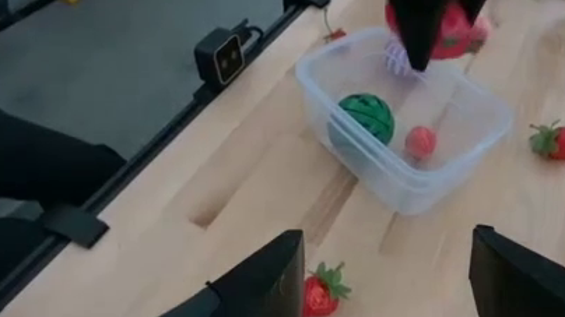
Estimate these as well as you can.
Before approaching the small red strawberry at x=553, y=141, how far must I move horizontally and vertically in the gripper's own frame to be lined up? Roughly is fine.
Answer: Right 20 centimeters / down 7 centimeters.
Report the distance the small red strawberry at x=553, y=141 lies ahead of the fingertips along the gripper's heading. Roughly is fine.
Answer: 33 centimeters.
